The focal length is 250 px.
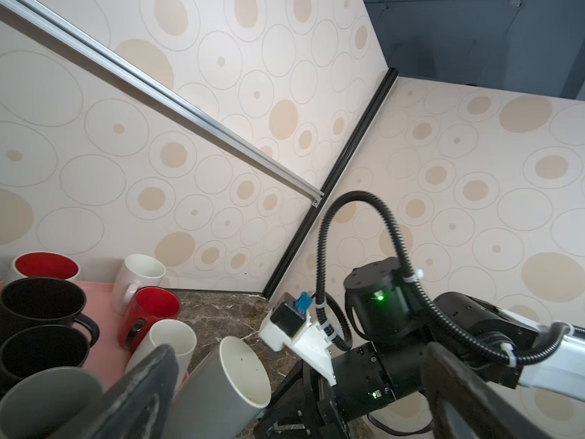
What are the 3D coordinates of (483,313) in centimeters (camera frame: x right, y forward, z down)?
(18.5, 23.3, 8.5)

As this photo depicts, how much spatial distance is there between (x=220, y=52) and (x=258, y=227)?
481 mm

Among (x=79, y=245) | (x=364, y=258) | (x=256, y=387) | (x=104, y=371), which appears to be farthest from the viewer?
(x=364, y=258)

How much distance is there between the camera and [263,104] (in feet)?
2.124

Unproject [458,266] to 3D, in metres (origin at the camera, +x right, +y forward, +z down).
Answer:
(0.453, 0.658, 0.121)

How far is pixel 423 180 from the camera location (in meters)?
0.763

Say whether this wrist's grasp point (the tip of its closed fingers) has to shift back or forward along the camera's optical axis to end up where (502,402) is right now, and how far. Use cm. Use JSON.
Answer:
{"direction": "back", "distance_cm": 3.0}

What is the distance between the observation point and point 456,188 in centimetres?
70.2

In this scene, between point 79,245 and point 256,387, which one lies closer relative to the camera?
point 256,387

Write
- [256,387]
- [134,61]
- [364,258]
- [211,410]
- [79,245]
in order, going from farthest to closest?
[364,258] > [79,245] > [134,61] > [256,387] > [211,410]

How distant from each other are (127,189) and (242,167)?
0.279 meters

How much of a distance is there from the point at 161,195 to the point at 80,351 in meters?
0.353

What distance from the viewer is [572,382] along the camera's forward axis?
8.86 inches

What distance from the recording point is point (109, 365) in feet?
1.384

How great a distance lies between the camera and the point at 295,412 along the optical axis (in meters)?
0.248

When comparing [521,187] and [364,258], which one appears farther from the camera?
[364,258]

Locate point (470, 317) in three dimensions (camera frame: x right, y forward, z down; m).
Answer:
(0.174, 0.235, 0.089)

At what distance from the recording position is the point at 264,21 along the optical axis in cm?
55.8

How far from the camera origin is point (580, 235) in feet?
1.751

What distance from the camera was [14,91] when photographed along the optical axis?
0.390m

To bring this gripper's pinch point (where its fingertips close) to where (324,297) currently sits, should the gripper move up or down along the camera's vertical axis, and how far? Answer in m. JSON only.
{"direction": "down", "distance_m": 0.029}

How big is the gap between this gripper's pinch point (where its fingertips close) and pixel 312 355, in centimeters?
17.8

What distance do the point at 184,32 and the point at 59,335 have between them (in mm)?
511

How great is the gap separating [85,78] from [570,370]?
74.3 centimetres

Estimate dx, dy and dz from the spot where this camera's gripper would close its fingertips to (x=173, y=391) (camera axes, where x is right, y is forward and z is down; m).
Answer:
(-0.047, 0.001, 0.011)

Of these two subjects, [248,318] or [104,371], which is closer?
[104,371]

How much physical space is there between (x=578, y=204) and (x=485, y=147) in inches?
9.18
